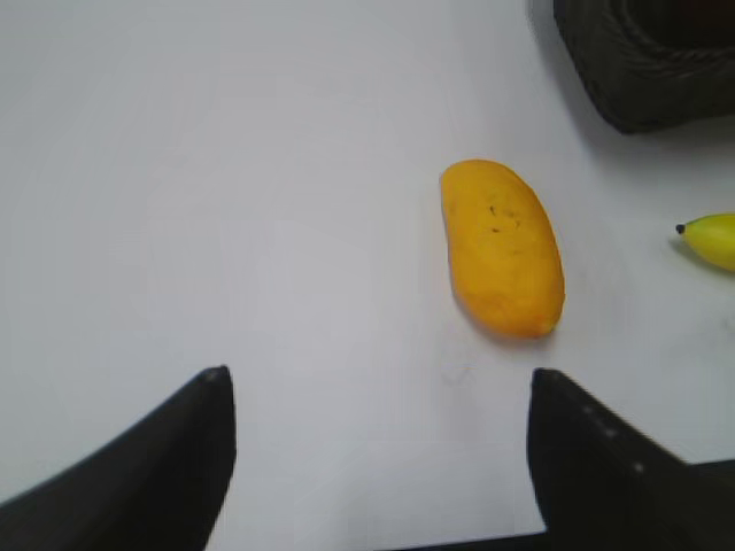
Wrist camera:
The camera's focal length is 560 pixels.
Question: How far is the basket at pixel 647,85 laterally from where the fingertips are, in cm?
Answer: right by 17.7 cm

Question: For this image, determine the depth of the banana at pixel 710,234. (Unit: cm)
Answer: 37.1 cm

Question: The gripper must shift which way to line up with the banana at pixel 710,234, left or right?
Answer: right

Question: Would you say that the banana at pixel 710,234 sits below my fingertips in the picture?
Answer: no

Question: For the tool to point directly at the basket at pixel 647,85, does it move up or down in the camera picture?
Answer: up

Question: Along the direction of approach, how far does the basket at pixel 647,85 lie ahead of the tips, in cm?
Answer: 29.0 cm

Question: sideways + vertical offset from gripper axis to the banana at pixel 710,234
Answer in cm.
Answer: right by 21.8 cm / down by 4.2 cm

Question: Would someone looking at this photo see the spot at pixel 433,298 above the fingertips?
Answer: yes

